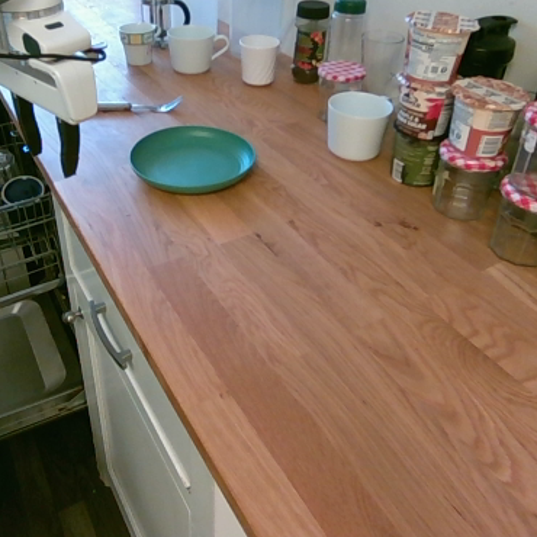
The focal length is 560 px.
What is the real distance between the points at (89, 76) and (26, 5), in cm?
10.2
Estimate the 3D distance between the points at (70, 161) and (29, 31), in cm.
18.0
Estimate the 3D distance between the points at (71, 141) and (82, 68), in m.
0.111
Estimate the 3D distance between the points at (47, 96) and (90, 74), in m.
0.067
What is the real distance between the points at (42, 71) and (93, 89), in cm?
6.7
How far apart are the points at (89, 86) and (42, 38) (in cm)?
7.3
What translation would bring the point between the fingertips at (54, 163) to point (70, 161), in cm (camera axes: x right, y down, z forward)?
3.3, 0.0, -4.5
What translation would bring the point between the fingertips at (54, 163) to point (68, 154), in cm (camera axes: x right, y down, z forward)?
3.4, -0.9, -5.4
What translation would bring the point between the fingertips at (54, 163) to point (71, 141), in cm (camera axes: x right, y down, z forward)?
3.9, -2.5, -6.3
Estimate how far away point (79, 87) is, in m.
0.650
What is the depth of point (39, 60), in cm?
64.2
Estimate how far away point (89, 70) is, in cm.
65.5
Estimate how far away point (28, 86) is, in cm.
70.9
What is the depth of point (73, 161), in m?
0.744
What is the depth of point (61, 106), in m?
0.666
